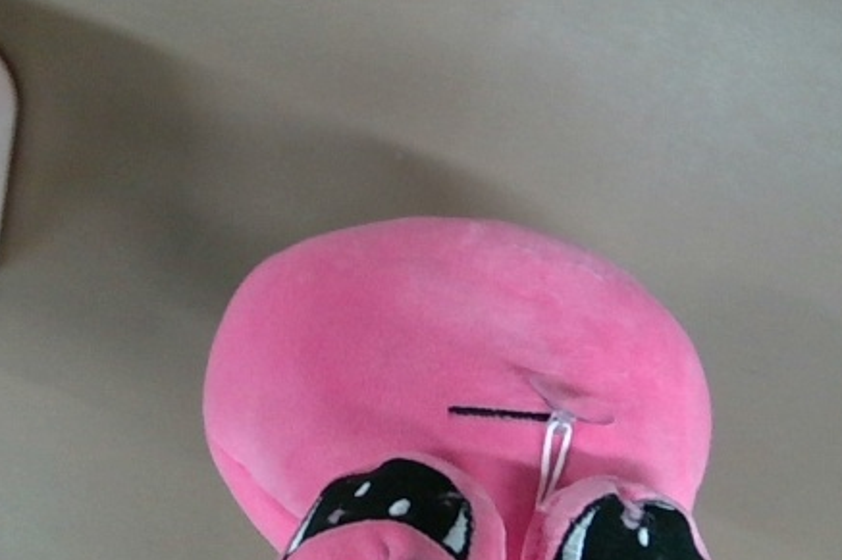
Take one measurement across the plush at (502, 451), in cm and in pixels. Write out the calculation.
Physical span ≈ 14.5 cm
Edges: (204, 391), (696, 490)
Span in pixels = √((696 - 204)² + (490 - 391)²) = 502 px
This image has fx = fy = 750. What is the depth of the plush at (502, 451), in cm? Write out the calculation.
Depth = focal length × physical span / span in pixels = 750 × 14.5 / 502 = 21.7 cm
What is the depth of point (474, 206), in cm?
48.9
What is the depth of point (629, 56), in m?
0.444
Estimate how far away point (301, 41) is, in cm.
46.2
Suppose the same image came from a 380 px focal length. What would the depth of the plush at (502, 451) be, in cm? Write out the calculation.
Depth = focal length × physical span / span in pixels = 380 × 14.5 / 502 = 11.0 cm
